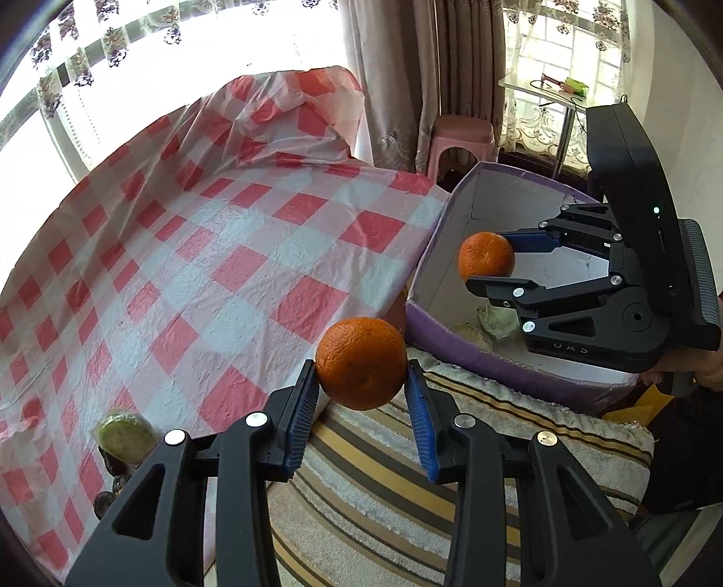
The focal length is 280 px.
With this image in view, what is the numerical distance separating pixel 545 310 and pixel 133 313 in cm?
43.3

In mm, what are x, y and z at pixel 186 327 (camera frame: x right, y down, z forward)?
(-189, 30, 254)

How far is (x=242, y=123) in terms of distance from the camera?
0.38 m

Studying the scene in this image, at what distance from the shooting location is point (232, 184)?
42.1 centimetres

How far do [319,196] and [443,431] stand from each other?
34.0cm

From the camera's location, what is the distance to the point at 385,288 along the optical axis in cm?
25.3

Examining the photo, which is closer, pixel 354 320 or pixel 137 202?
pixel 354 320

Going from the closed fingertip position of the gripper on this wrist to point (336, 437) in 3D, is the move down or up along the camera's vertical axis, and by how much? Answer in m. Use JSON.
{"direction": "down", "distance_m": 0.064}

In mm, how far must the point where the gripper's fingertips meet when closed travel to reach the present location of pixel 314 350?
102

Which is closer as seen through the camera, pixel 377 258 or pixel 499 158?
pixel 377 258

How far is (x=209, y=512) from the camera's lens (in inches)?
5.78

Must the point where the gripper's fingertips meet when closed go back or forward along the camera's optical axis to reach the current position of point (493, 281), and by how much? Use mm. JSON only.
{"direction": "forward", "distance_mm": 39}

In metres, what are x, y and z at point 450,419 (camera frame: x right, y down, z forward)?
(0.028, 0.038, 0.080)

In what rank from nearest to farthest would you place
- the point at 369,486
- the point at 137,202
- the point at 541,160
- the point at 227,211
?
the point at 369,486 → the point at 227,211 → the point at 137,202 → the point at 541,160

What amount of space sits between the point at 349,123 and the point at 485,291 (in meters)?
0.39

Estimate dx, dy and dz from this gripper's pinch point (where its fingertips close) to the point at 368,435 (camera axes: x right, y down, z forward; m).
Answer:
(0.004, 0.058, 0.045)

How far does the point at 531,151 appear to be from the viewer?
1.41 metres

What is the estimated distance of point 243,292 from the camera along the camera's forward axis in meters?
0.27

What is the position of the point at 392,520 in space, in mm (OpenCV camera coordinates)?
(17, 130, 125)

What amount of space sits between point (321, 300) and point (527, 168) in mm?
1795

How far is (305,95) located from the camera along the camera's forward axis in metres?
0.32

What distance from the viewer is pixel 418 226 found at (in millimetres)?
295

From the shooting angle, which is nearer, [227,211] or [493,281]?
[493,281]

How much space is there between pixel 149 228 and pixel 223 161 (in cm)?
19.5

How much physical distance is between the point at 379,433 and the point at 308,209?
276mm

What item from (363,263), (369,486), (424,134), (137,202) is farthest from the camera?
(424,134)

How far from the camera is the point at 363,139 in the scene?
42.29 inches
